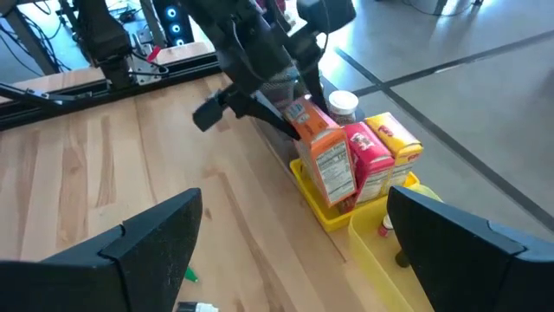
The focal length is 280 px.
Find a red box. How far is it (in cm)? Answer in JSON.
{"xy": [370, 162], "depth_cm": 32.5}
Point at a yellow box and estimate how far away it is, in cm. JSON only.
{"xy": [396, 142], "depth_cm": 34.1}
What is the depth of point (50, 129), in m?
0.568
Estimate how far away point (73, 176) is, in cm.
48.3
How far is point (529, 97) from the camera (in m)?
1.931
